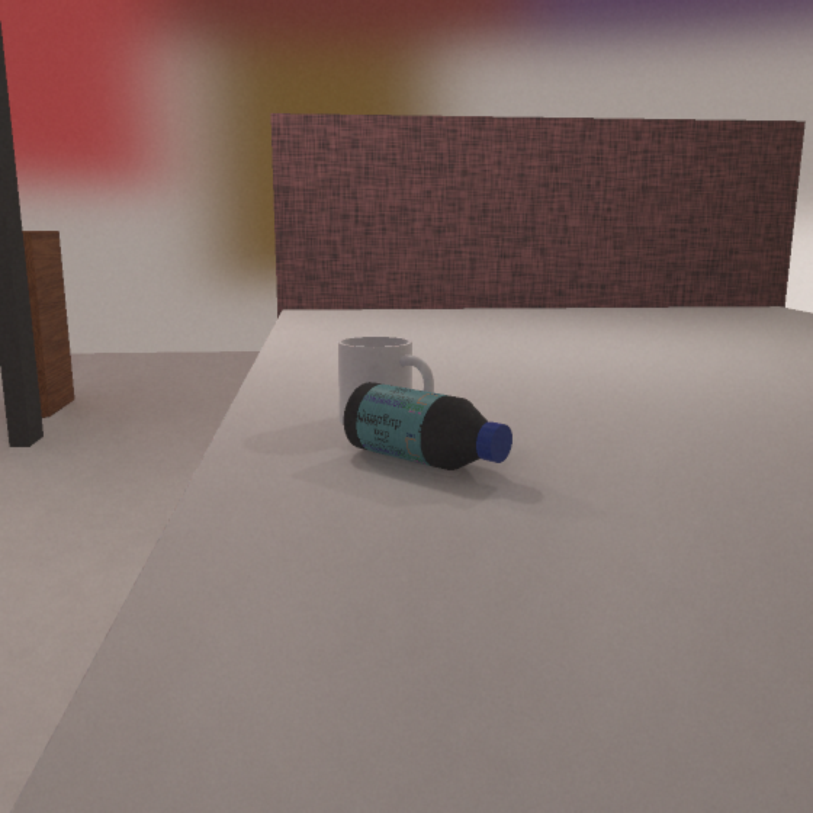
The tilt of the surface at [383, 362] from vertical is 0°.
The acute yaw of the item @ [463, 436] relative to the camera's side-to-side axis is 40°.
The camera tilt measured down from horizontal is 13°.
